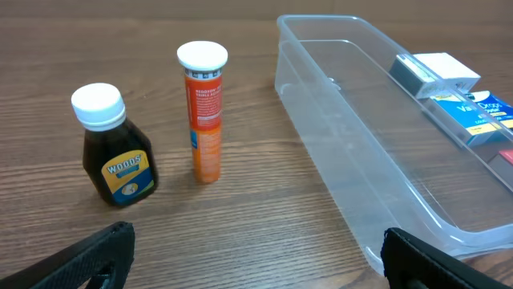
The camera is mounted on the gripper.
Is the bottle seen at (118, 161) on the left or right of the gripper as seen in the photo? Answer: left
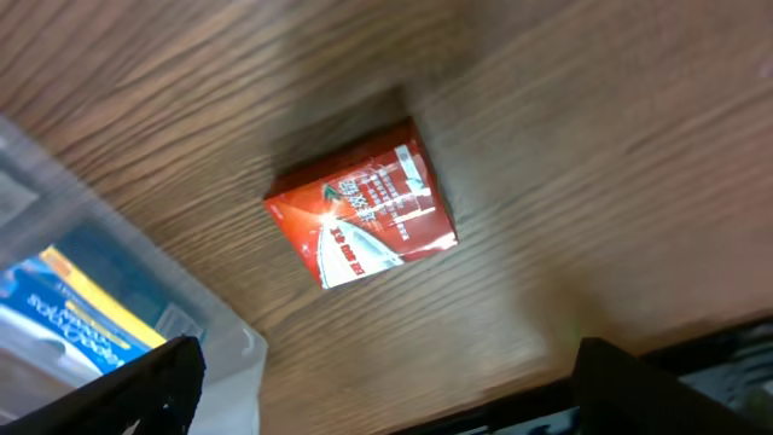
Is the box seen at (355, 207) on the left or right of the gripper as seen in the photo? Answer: left
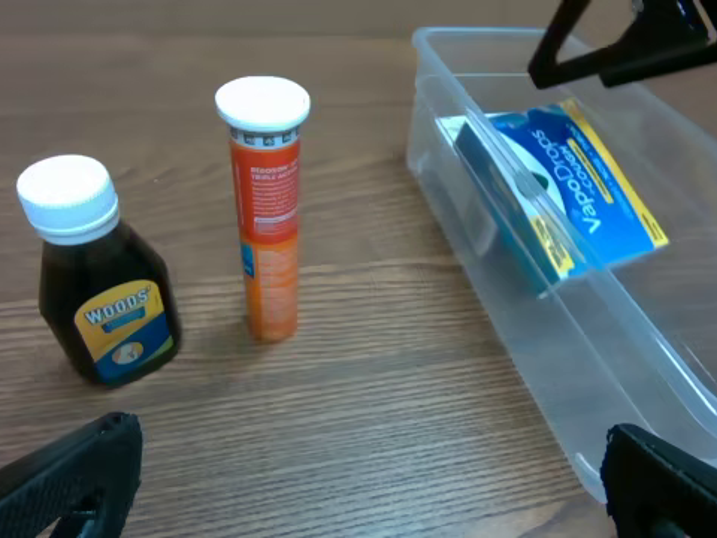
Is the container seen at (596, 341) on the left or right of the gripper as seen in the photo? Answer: right
